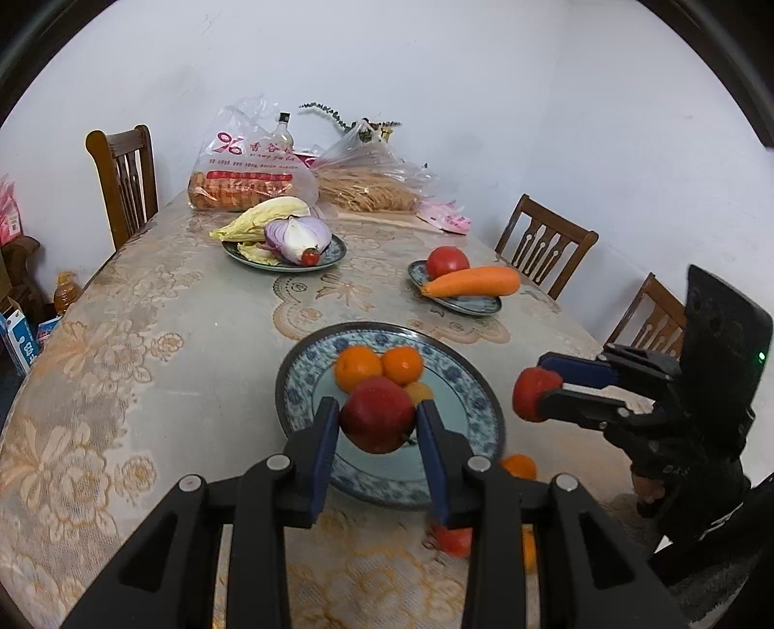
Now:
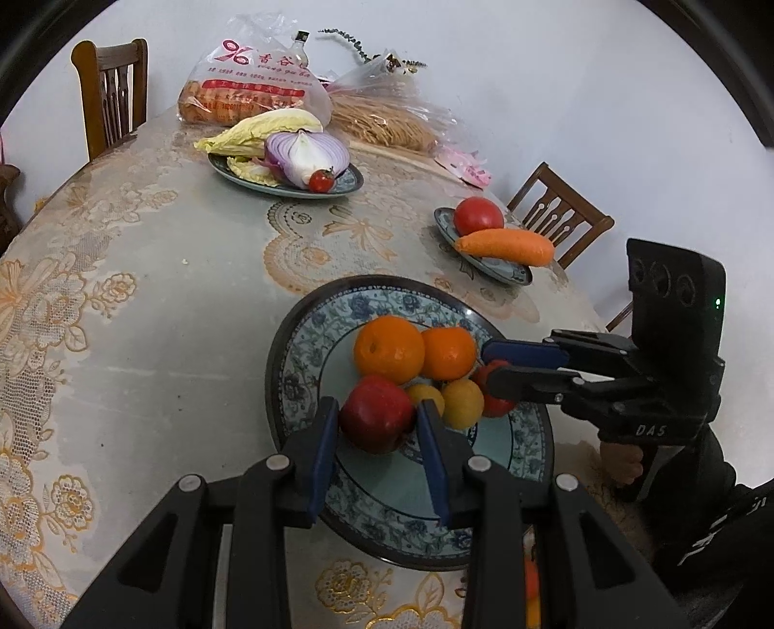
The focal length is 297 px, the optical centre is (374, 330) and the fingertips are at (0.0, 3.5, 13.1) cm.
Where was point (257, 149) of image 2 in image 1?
[259, 235]
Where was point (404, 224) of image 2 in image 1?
[383, 281]
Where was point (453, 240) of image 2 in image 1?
[422, 287]
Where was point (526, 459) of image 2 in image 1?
[481, 443]
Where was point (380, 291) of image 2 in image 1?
[356, 333]
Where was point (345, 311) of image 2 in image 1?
[330, 349]
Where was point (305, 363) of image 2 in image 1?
[302, 382]
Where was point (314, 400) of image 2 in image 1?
[309, 405]
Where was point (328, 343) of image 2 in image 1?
[318, 370]
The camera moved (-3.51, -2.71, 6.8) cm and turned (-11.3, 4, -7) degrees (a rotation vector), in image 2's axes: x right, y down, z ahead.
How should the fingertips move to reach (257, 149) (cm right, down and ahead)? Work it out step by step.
Same point in image 1: (259, 235)
Lens distortion: too large to triangulate
Depth by eye ≈ 23.3 cm
Right of the camera ≈ -11.4 cm
Down from the camera ≈ -17.6 cm
Offset = (right, down, depth) − fingertips = (-11.4, -17.6, 23.3) − (0.0, 3.5, 13.1) = (-11.4, -21.1, 10.2) cm
Between the fingers? no
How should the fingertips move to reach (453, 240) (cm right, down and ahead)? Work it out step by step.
Same point in image 1: (422, 287)
Lens distortion: too large to triangulate
Depth by eye ≈ 29.3 cm
Right of the camera ≈ 8.3 cm
Down from the camera ≈ -9.4 cm
Offset = (right, down, depth) − fingertips = (8.3, -9.4, 29.3) − (0.0, 3.5, 13.1) = (8.3, -12.9, 16.2) cm
Between the fingers? no
